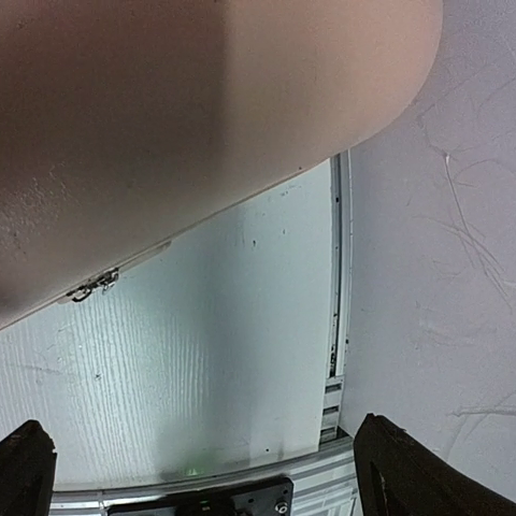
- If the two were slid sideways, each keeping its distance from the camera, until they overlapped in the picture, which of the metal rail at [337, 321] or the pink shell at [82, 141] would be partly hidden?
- the metal rail
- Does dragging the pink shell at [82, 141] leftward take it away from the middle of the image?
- yes
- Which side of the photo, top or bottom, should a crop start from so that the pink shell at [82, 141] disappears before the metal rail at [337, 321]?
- top
